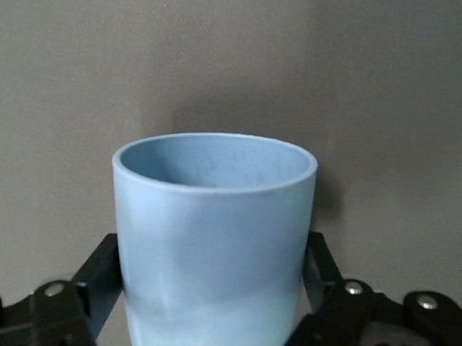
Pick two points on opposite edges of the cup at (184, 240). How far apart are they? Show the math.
Physical size: about 6.6 cm
Edges: (118, 240), (306, 240)
Size in pixels = 306 - 118 = 188 px
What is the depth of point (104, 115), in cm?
18.7
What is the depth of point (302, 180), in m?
0.119
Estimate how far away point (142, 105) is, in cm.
18.5
